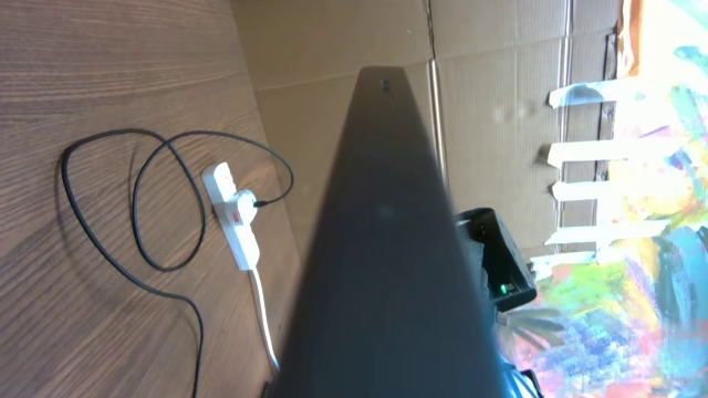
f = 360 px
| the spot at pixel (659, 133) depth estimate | 89.3 cm |
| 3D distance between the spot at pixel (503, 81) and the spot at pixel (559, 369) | 101.3 cm |
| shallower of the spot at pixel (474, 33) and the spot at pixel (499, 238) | the spot at pixel (499, 238) |
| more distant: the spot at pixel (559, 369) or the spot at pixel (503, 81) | the spot at pixel (559, 369) |
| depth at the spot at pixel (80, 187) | 35.9 cm |
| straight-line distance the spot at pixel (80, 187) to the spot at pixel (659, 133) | 118.3 cm |
